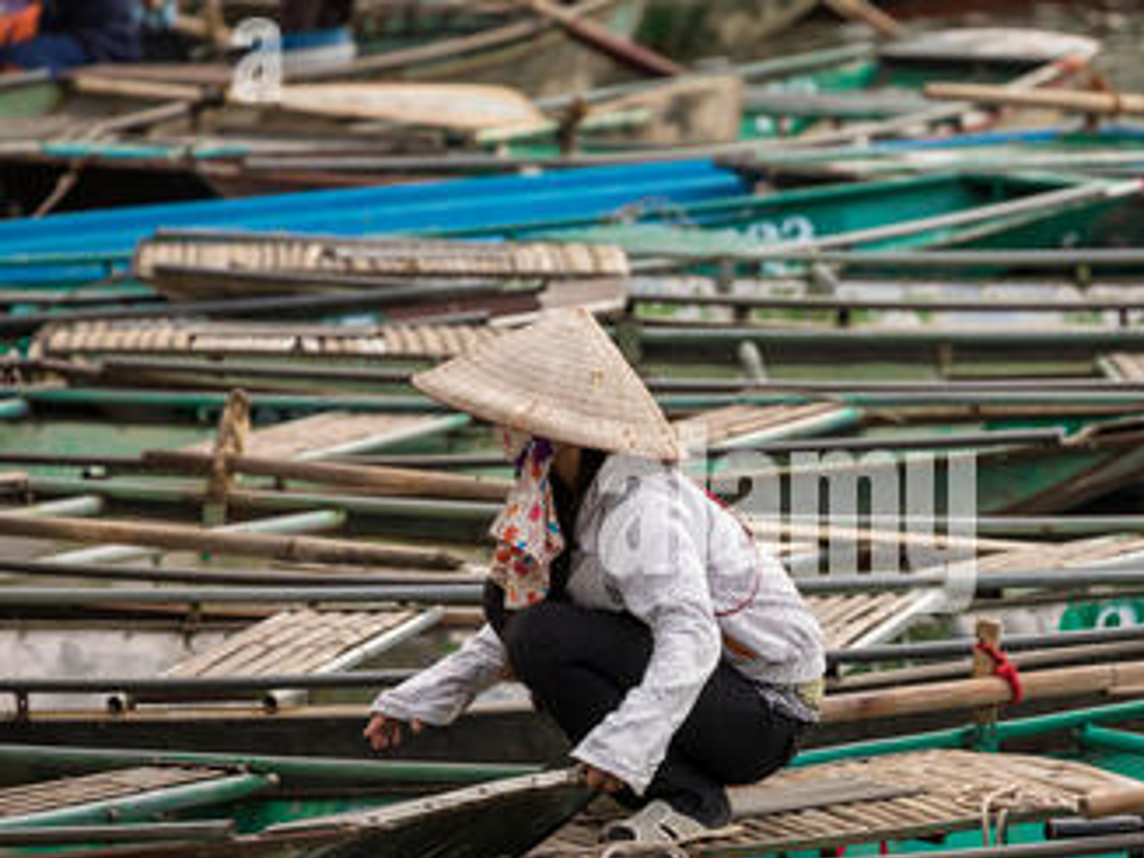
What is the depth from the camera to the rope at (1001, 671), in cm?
1207.0
